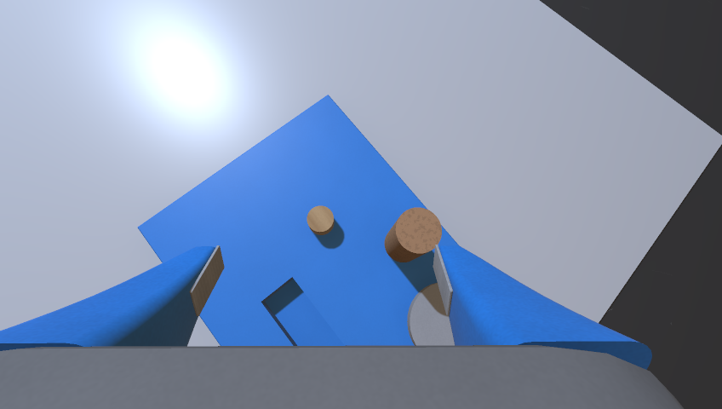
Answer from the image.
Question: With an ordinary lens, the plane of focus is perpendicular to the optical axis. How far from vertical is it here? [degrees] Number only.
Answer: 76

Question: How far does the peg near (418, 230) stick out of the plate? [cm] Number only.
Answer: 4.3

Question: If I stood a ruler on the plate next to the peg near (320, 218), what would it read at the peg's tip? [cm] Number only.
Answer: 1.0

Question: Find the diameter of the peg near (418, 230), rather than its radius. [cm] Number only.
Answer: 2.0

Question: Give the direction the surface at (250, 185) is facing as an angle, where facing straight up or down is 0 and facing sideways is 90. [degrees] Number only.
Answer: 0

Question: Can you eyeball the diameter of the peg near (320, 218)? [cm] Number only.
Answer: 1.4

